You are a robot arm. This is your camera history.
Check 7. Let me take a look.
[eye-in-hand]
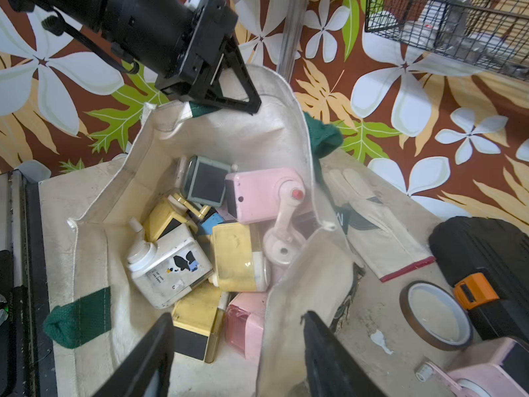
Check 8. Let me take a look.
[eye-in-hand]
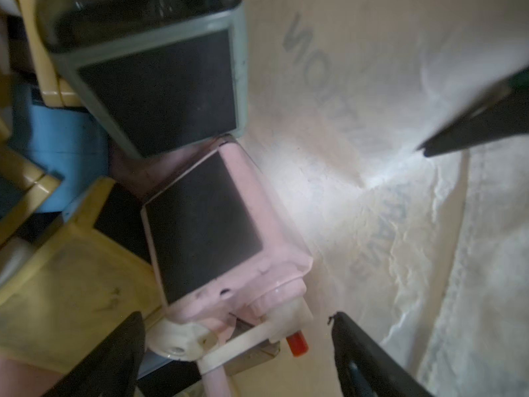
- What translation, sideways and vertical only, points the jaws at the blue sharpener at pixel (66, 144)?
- Left 8.7cm / up 6.0cm
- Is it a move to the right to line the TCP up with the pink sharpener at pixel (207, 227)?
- No
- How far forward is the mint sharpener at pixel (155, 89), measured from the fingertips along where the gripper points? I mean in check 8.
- 2.2cm
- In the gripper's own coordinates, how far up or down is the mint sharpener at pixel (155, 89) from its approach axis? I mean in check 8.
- Up 8.5cm
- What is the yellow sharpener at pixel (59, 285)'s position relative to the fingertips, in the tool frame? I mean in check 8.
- Left 6.9cm / up 2.2cm / back 0.1cm
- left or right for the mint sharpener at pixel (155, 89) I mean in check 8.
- Left
